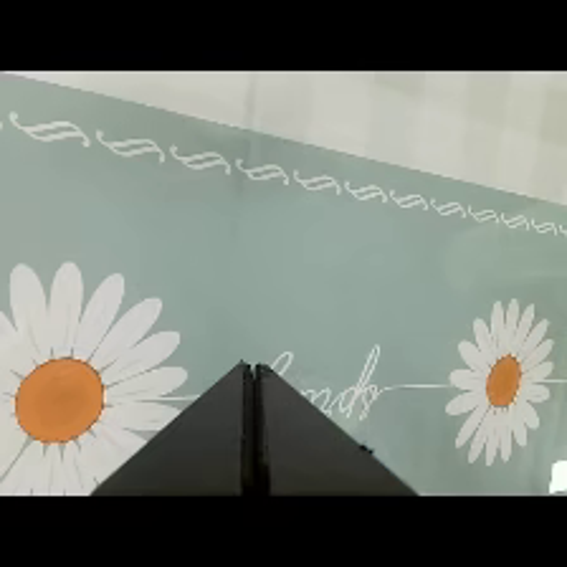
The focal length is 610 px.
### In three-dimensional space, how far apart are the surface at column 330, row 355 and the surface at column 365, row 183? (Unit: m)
0.099

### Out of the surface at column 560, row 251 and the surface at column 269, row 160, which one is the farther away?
surface at column 560, row 251

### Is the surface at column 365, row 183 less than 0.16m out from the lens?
no

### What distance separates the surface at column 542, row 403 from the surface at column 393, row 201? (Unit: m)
0.228

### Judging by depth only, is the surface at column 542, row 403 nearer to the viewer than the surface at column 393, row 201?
no

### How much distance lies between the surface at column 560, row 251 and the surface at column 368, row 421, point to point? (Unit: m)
0.213

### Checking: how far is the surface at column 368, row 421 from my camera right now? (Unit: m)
0.365

